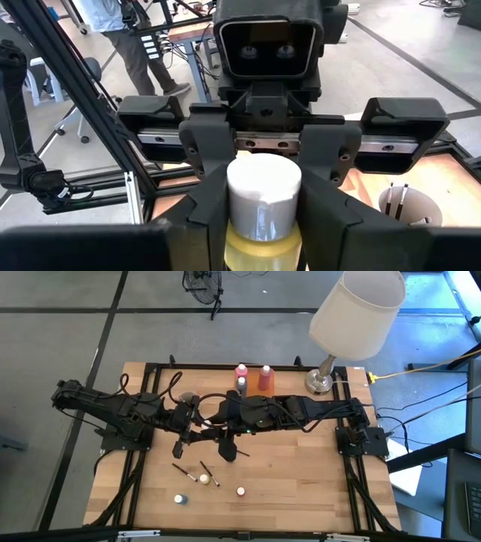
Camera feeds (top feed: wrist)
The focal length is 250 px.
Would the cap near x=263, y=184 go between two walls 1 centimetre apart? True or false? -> False.
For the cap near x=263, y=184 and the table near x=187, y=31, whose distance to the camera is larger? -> The table, by depth.
